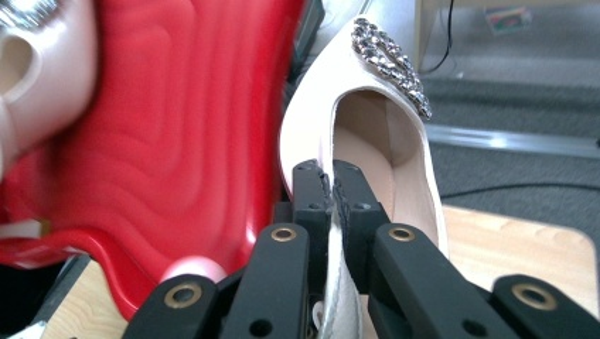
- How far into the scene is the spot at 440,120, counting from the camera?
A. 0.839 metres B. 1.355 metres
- B.
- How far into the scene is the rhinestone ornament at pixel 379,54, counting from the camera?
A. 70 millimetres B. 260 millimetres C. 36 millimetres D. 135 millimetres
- D.
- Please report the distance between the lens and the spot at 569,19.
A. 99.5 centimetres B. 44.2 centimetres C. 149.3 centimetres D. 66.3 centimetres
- C.
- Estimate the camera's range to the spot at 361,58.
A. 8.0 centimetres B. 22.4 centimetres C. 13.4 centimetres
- C.
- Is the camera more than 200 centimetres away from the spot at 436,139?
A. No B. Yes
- A.
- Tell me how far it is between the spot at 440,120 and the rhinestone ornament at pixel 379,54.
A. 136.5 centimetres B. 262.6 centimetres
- A.
